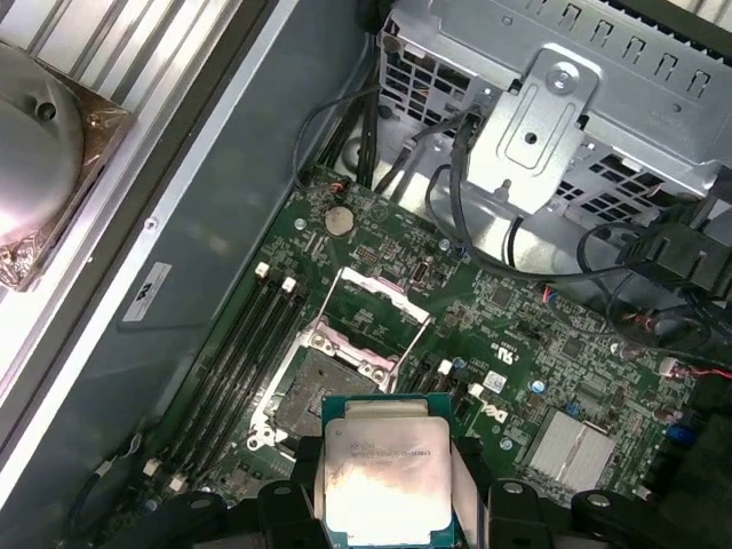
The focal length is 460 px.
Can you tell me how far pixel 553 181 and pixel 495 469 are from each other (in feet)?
0.627

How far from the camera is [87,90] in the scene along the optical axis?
1.109ft

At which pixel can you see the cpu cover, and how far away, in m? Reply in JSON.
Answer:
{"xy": [386, 293], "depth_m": 0.309}

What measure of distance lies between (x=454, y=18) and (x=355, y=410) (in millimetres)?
208

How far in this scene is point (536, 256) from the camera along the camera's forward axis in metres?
0.325

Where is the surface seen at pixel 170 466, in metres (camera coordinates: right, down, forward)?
(-0.126, 0.122, 0.295)

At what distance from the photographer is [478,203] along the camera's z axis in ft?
1.080

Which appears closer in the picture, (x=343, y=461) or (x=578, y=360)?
(x=343, y=461)

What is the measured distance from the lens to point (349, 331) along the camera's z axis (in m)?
0.311

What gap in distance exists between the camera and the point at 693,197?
0.239m

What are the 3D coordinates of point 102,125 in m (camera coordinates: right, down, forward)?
(-0.195, -0.116, 0.337)

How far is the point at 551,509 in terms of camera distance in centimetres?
10.5

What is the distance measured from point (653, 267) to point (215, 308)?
262 millimetres

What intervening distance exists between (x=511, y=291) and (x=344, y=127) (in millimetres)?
168

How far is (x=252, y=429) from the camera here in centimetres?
30.3

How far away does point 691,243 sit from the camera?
235mm

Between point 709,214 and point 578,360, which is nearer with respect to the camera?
point 709,214

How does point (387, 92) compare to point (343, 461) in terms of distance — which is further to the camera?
point (387, 92)
